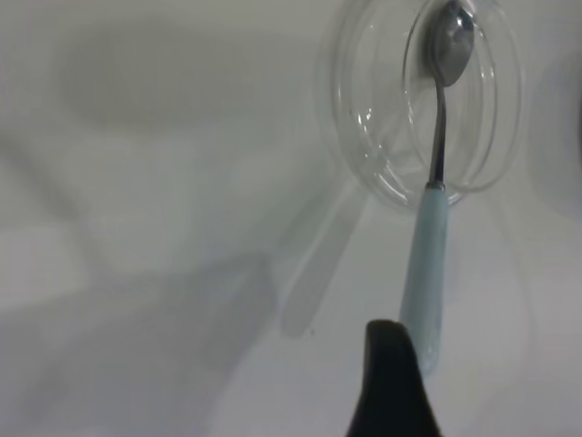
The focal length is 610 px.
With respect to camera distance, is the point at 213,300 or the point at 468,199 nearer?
the point at 213,300

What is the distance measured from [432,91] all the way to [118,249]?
0.479 feet

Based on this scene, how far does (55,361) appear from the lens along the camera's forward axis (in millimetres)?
157

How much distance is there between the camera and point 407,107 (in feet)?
0.786

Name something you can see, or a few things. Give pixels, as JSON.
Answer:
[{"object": "spoon handle", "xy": [425, 268]}]

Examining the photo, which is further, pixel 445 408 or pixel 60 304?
pixel 445 408

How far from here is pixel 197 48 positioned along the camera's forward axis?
0.180 meters

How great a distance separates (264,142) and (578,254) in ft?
0.707

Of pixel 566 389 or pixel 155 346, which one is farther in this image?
pixel 566 389

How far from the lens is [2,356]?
0.487ft

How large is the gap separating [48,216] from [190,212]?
1.60 inches

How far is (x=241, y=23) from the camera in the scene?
0.623 ft

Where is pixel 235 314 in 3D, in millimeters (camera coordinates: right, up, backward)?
(-17, -30, -192)

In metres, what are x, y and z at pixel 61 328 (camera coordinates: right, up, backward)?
(-0.059, -0.028, -0.157)

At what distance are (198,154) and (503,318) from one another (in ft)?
0.586

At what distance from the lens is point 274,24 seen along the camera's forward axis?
198 mm

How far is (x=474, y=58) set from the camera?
0.265 meters

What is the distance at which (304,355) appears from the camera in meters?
0.210
